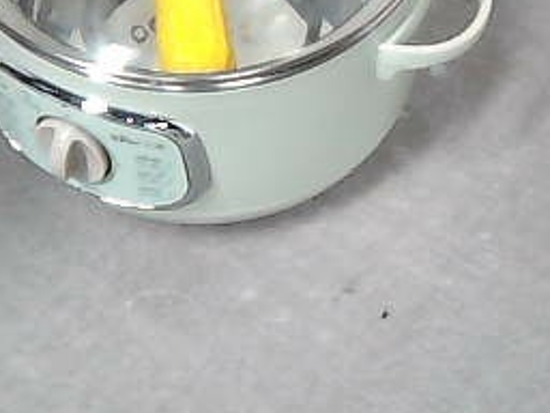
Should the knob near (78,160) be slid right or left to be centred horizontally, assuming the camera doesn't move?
right

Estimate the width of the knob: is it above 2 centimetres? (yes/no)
Yes

